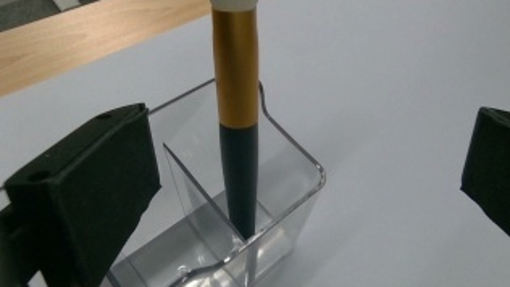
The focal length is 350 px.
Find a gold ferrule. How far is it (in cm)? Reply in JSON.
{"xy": [234, 24], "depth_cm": 12.1}
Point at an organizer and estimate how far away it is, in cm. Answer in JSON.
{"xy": [170, 270], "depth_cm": 19.6}
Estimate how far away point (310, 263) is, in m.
0.21
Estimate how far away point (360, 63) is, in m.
0.32
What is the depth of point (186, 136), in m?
0.16
